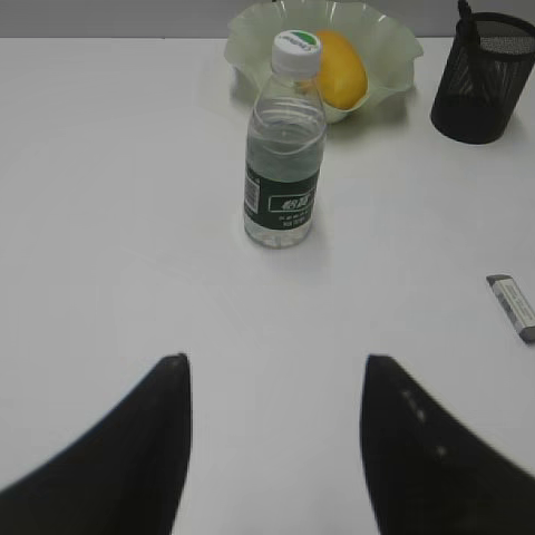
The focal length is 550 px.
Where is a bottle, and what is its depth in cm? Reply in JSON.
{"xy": [284, 145], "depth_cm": 38.4}
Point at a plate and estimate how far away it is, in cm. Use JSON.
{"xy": [391, 51], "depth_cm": 60.9}
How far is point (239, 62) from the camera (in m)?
0.56
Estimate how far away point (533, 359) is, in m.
0.40
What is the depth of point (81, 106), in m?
0.57
